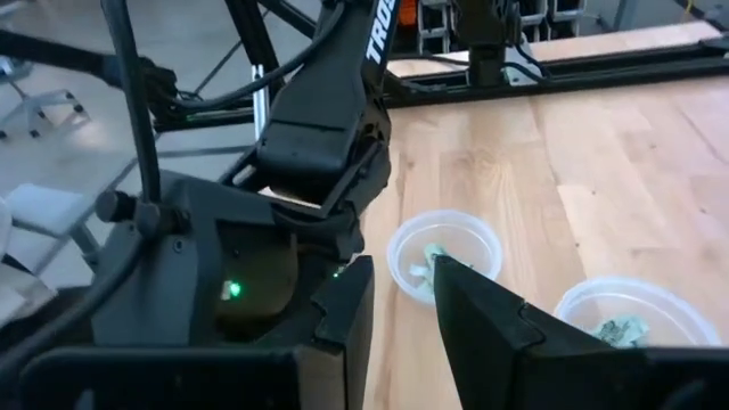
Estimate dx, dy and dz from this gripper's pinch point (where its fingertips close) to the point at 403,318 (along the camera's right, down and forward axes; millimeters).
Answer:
(27, 92, 256)

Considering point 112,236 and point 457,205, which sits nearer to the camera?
point 112,236

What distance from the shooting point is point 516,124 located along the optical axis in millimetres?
544

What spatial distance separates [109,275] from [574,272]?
1.248 feet

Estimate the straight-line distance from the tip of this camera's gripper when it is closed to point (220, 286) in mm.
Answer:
79

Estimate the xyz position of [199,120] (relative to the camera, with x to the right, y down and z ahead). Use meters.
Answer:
(-0.321, -0.168, 0.707)

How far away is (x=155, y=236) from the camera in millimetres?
143

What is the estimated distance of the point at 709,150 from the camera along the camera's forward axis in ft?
1.441

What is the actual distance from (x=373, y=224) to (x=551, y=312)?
0.707 feet

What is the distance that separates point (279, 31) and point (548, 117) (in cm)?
50.9

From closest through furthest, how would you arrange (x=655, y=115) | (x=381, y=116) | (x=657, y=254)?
(x=381, y=116), (x=657, y=254), (x=655, y=115)

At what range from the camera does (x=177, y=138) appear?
2389mm

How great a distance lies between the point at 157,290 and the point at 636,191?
480mm

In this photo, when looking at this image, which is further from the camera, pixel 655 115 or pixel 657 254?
pixel 655 115

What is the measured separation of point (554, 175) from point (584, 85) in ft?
0.692

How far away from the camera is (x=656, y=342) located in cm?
29.2

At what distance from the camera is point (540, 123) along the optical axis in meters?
0.535

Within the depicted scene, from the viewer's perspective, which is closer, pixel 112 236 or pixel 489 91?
pixel 112 236

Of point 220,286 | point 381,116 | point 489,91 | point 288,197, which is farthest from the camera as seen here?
point 489,91

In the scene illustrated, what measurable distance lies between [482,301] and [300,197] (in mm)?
153

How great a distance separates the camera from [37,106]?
3.089 meters

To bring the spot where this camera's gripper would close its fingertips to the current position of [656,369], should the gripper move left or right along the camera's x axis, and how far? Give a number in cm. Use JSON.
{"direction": "right", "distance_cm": 1.7}

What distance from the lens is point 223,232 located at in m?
0.154

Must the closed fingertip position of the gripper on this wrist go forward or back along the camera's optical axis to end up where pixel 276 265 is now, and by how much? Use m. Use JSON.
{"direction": "forward", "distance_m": 0.070}

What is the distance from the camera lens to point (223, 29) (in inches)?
135.81

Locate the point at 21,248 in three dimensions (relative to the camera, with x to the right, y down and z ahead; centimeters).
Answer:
(-176.3, 21.2, 186.2)

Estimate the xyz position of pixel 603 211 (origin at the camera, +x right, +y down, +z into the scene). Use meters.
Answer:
(0.264, 0.004, 0.407)
